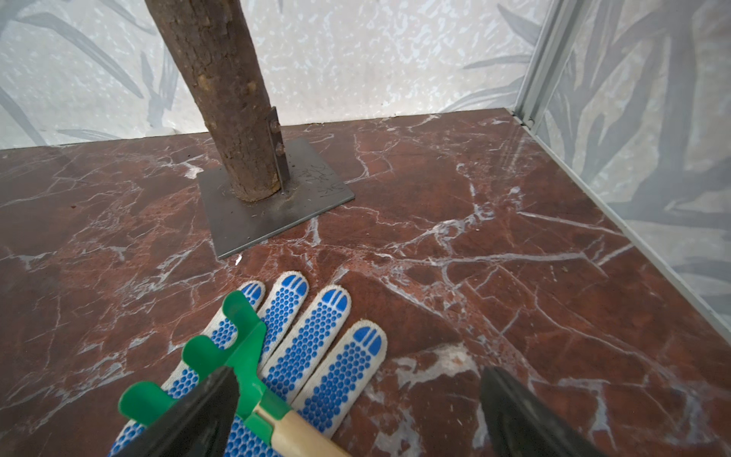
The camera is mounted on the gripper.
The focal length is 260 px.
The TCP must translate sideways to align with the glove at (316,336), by 1.1 inches to the left.
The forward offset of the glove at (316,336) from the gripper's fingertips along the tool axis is 2.6 inches.
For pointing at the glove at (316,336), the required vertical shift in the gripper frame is down.
